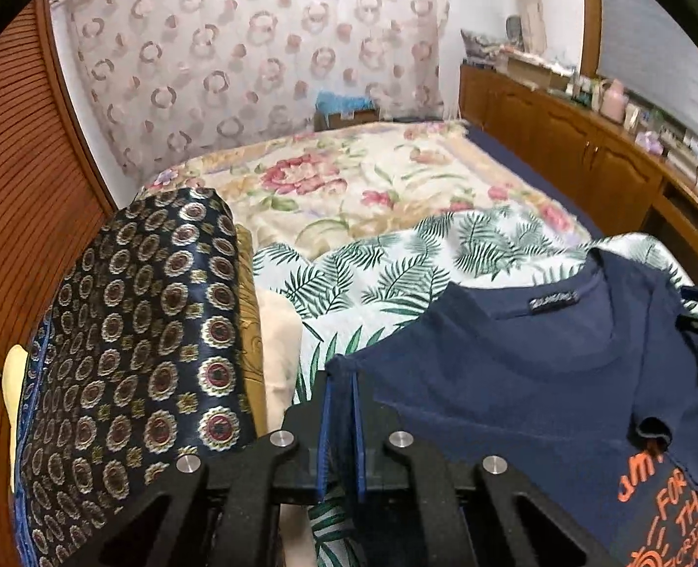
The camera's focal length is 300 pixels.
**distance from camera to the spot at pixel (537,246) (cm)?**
60.4cm

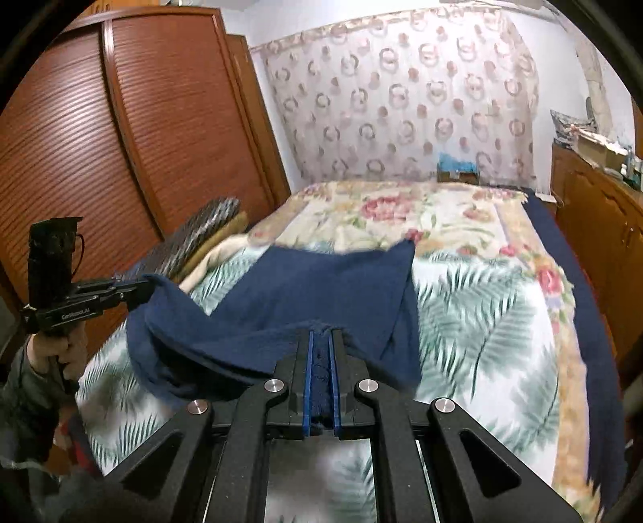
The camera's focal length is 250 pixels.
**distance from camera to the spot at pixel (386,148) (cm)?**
181.0cm

